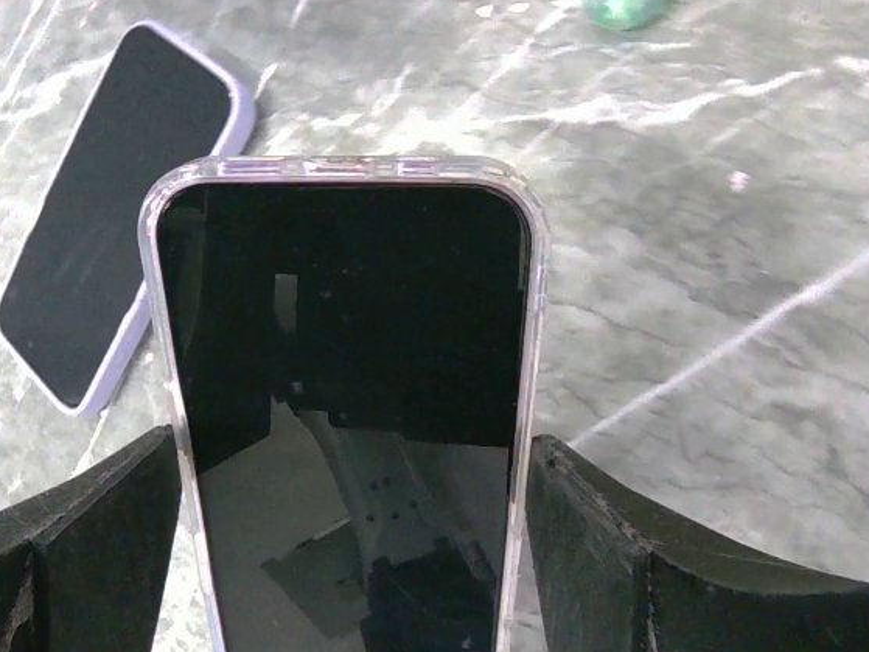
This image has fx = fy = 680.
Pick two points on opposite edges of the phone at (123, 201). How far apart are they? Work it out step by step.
True size ≈ 15.0 cm
Edges: (33, 373), (203, 53)
Apparent size = √((203 - 33)² + (373 - 53)²) = 362 px
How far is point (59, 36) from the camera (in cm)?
30.3
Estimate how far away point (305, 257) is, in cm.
12.4
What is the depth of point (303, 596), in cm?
16.2
